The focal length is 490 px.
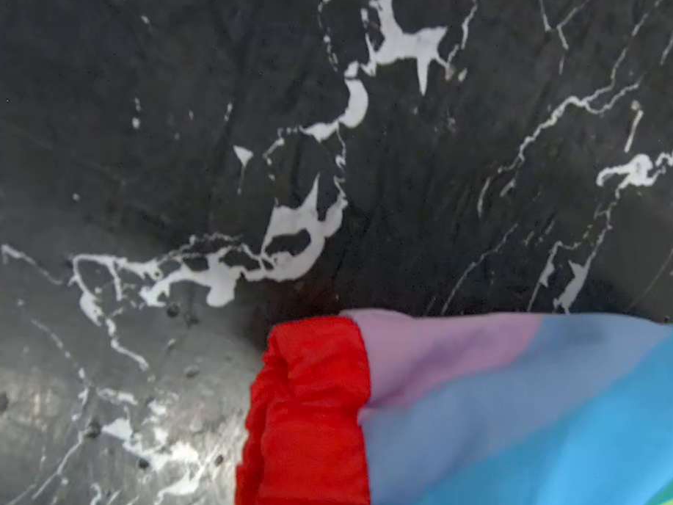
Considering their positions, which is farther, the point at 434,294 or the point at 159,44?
the point at 434,294

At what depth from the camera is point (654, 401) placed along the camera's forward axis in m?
0.106

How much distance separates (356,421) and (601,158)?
103 millimetres

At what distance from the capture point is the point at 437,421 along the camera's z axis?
10.1 cm

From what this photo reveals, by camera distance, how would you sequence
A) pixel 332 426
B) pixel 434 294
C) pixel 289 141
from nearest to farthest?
pixel 332 426, pixel 289 141, pixel 434 294

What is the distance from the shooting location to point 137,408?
13.6 centimetres

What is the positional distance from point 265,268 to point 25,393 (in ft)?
0.204

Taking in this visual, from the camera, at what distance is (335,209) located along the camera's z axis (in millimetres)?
129

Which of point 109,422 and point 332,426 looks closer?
point 332,426

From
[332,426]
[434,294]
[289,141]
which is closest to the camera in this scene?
[332,426]

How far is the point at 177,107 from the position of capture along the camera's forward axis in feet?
0.378

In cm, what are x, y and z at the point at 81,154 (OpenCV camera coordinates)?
(-5.2, -1.9, 11.5)

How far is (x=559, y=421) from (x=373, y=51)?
90 mm

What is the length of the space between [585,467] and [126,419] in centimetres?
11.4

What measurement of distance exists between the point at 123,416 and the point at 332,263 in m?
0.065

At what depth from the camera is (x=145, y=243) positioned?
123mm

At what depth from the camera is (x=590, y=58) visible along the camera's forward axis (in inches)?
5.06

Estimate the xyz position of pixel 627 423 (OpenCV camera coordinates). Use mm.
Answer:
(68, 37, 103)

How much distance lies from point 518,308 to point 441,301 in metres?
0.028

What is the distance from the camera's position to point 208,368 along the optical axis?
136 millimetres

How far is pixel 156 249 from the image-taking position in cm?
12.4

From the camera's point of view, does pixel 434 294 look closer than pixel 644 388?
No

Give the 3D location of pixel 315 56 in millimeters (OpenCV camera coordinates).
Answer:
(-4, -41, 117)
